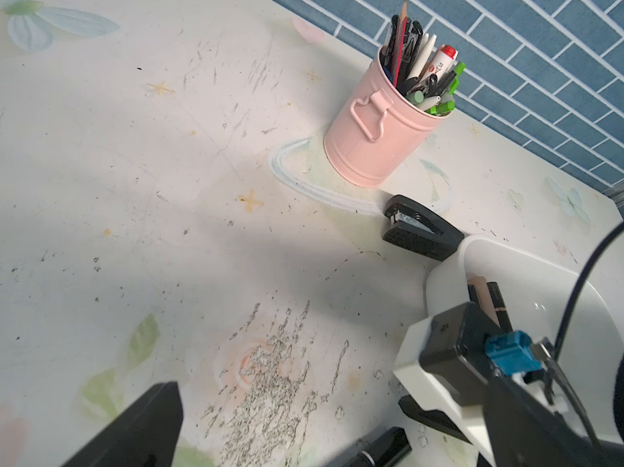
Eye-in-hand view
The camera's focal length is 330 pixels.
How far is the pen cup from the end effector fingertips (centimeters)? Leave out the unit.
25.5

